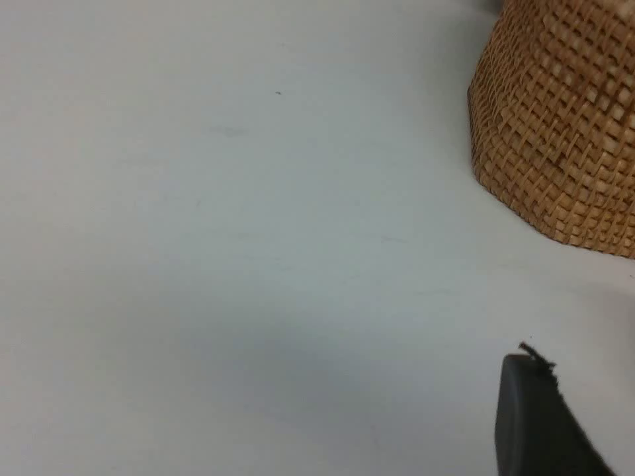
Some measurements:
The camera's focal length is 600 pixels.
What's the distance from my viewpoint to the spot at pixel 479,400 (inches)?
It's 9.0 in away.
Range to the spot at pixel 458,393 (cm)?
About 23.0 cm.
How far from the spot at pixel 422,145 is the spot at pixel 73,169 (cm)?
~18.3 cm
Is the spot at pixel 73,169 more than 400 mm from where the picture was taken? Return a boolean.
false
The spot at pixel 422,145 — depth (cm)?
Approximately 34.4 cm.
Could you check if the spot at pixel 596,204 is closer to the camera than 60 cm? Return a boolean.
true
